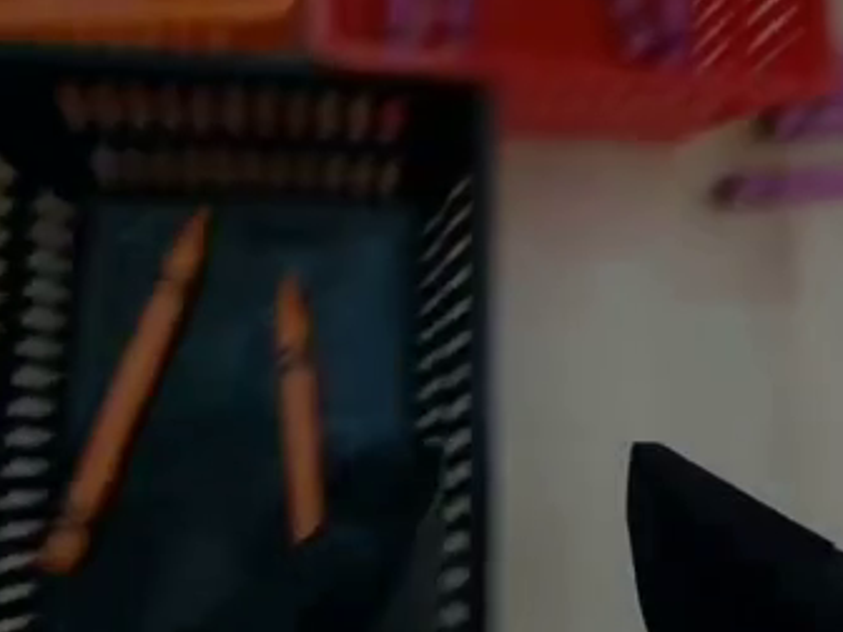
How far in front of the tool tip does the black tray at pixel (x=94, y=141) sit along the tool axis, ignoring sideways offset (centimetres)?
9.4 cm.
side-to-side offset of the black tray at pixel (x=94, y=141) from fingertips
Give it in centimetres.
Close to 9.6 cm left.
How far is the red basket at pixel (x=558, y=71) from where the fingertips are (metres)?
I estimate 0.094 m.
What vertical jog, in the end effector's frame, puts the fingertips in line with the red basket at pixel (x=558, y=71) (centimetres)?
Move the gripper 4.8 cm up.
